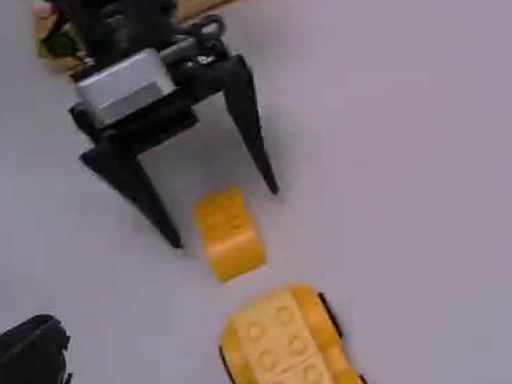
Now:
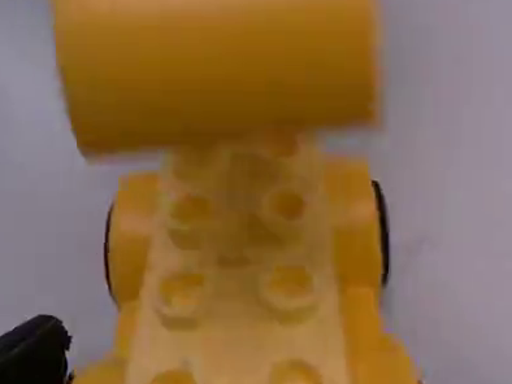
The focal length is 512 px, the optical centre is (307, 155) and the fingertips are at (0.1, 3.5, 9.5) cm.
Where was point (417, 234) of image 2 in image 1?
[349, 296]
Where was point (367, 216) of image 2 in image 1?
[322, 318]
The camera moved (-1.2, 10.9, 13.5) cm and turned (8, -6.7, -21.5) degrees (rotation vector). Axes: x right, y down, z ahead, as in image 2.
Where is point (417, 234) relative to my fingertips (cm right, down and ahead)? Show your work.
Same point in image 1: (349, 296)
Lens distortion: small
Corrected for the turn = (349, 296) rotated by (-8, 6.7, 21.5) degrees = (340, 395)
Parallax in y = 395 - 234 = 161 px
Pixels from centre = 395 - 155 = 240 px
Depth = (focal length * move down - pixels from centre * move ahead) / parallax = (512 * 10.9 - 240 * 13.5) / 161 = (5580.8 - 3240) / 161 = 2340.8 / 161 = 14.5 cm
Right of the camera = (x - centre x) * depth / focal length = (417 - 307) * 14.5 / 512 = 3.1 cm
Down from the camera = (y - centre y) * depth / focal length = (234 - 155) * 14.5 / 512 = 2.2 cm
Offset = (right, down, depth) - fingertips = (3.1, 2.2, 14.5) - (0.1, 3.5, 9.5) = (3.0, -1.3, 5.0) cm
Is that point where the fingertips would close? no
